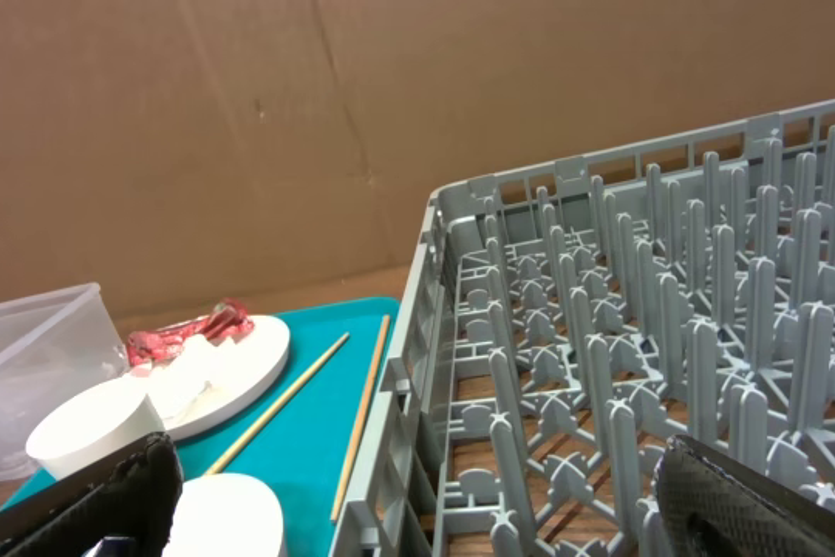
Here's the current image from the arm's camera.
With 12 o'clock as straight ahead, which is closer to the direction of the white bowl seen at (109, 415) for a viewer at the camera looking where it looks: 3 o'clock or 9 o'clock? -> 9 o'clock.
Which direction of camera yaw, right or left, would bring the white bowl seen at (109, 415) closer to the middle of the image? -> Left.
